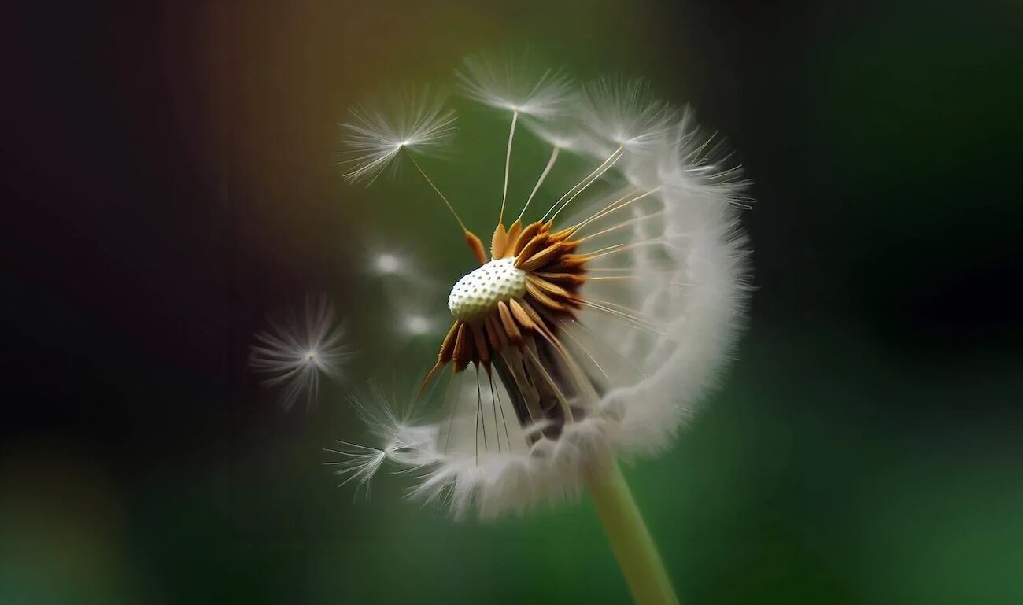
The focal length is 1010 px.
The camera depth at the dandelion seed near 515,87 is 3.7 inches.
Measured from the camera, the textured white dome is 3.2 inches away.
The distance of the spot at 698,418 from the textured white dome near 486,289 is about 0.9 inches.
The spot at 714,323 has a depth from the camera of 3.4 inches.
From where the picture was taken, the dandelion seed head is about 3.4 inches away.
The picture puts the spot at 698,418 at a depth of 3.5 inches.
